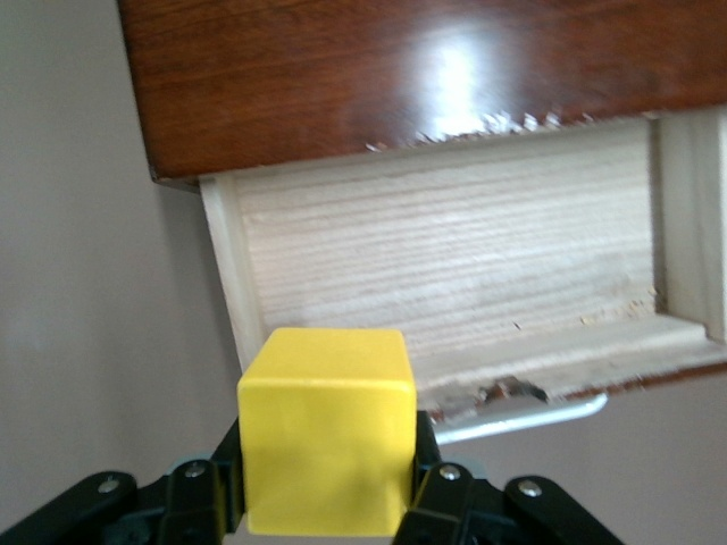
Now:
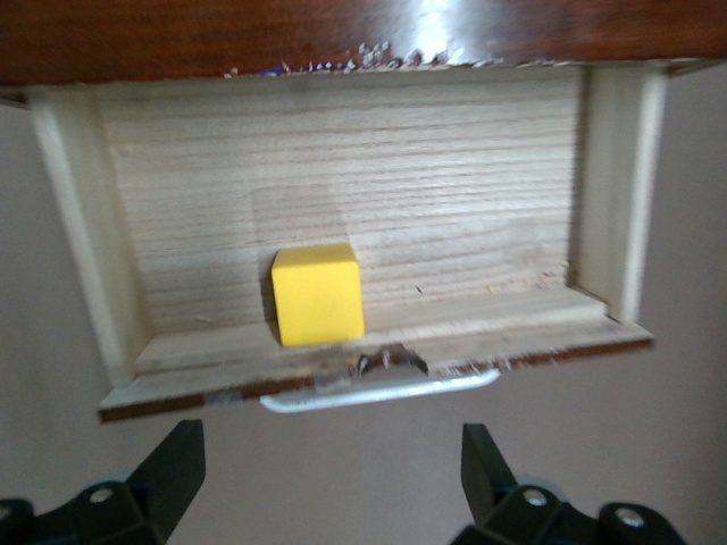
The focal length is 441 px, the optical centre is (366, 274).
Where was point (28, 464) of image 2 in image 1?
hidden
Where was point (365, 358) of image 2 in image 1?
[483, 390]
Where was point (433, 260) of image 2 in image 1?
[528, 297]
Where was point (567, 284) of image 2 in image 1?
[657, 311]
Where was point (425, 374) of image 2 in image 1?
[543, 401]
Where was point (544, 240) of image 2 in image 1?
[631, 271]
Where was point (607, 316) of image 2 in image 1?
[707, 337]
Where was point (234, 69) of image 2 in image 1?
[380, 144]
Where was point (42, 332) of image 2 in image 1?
[154, 390]
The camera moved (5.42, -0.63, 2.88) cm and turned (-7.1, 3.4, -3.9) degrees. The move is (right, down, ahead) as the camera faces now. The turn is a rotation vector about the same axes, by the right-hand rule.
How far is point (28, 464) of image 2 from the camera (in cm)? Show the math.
Same point in image 1: hidden, so can't triangulate
Estimated depth ≈ 42.3 cm
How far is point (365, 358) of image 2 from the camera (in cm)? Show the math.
Same point in image 1: (483, 390)
Lens distortion: small
With the camera's turn undone = (483, 390) rotated by (7.1, -3.4, 3.9) degrees = (447, 338)
Parallax in x = 447 − 365 = 82 px
Pixels from centre = 447 − 366 = 81 px
Depth = (focal length × move right − pixels from centre × move ahead) ÷ parallax = (441 × 5.42 − 81 × 2.88) ÷ 82 = (2390.22 − 233.28) ÷ 82 = 2156.94 ÷ 82 = 26.3 cm
